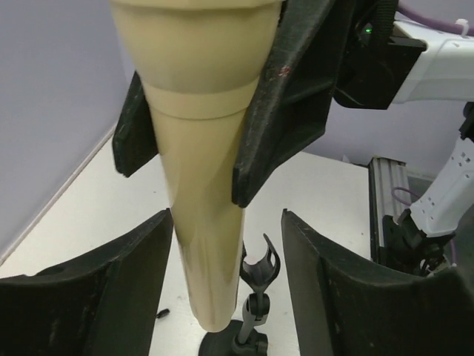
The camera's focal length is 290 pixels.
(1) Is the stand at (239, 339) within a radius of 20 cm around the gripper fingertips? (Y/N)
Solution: N
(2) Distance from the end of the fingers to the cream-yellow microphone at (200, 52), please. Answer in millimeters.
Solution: The gap is 96 mm.
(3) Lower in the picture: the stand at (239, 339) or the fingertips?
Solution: In the picture, the stand at (239, 339) appears lower than the fingertips.
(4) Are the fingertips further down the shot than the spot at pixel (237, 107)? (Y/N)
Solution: Y.
